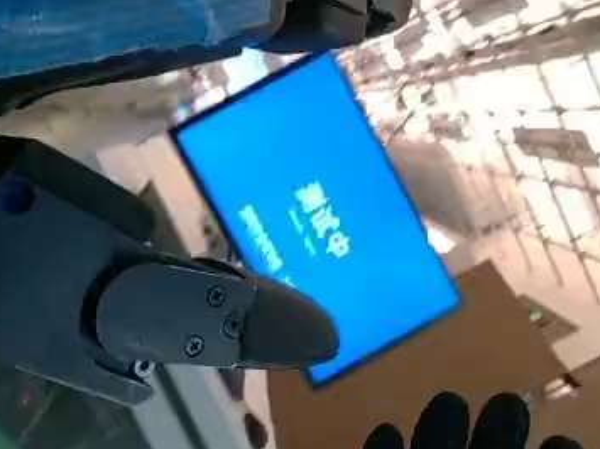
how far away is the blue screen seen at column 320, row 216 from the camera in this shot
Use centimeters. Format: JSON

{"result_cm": 121.5}

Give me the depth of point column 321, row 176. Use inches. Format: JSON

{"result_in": 47.3}

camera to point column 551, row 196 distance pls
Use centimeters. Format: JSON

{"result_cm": 532.1}

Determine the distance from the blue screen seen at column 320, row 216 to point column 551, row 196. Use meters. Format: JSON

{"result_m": 4.558}

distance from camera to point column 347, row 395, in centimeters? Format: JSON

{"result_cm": 335.1}

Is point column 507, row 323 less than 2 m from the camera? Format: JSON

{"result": false}

